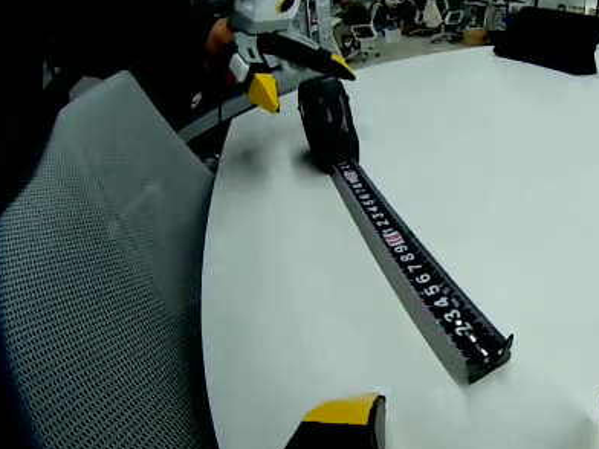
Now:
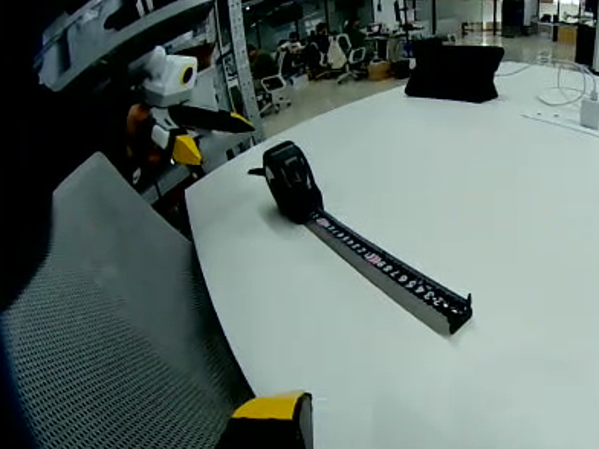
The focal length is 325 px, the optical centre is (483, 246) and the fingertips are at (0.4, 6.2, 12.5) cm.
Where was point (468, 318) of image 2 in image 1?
[500, 365]
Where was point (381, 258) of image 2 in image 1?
[403, 241]
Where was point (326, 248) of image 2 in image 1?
[344, 209]
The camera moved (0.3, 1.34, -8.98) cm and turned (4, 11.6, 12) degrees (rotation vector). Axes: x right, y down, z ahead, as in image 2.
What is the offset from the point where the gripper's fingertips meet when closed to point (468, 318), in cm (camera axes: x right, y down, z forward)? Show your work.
In image 1: (500, 365)
Lens distortion: small
With the camera's turn undone = (500, 365) rotated by (-4, -11.6, -12) degrees = (462, 392)
Disparity in y = 392 - 318 = 74 px
Pixels from centre = 392 - 246 = 146 px
Depth = (focal length * move down - pixels from centre * move ahead) / disparity = (325 * 1.34 - 146 * (-8.98)) / 74 = (435.5 - (-1311.08)) / 74 = 1746.58 / 74 = 23.6 cm
Right of the camera = (x - centre x) * depth / focal length = (468 - 483) * 23.6 / 325 = -1.1 cm
Down from the camera = (y - centre y) * depth / focal length = (318 - 246) * 23.6 / 325 = 5.2 cm
Offset = (right, down, depth) - fingertips = (-1.1, 5.2, 23.6) - (0.4, 6.2, 12.5) = (-1.5, -1.0, 11.1) cm
Between the fingers? no
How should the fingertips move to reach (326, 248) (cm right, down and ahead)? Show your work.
In image 1: (344, 209)
Lens distortion: too large to triangulate
Estimated depth: about 30.5 cm
Right of the camera: about -16.0 cm
Down from the camera: about 0.1 cm
Offset = (right, down, depth) - fingertips = (-16.0, 0.1, 30.5) - (0.4, 6.2, 12.5) = (-16.4, -6.1, 18.0) cm
Between the fingers? no
